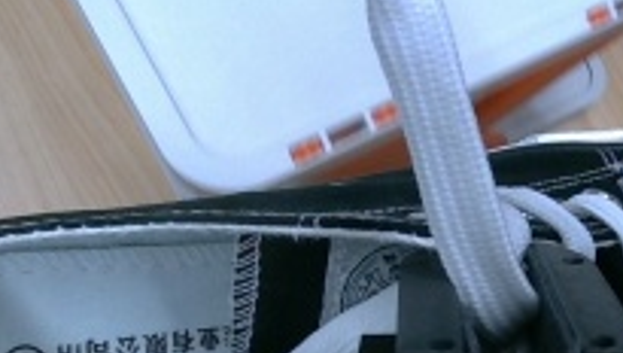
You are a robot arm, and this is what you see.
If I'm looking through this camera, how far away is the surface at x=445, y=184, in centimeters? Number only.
8.7
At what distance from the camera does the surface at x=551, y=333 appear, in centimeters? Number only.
7.9
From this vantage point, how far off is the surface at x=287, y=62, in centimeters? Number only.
20.2
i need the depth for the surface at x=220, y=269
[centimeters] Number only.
13.9
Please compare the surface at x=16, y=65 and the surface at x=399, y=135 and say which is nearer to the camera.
surface at x=399, y=135
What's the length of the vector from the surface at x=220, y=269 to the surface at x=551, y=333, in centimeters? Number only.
7.7
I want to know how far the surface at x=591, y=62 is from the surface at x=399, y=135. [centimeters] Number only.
24.7
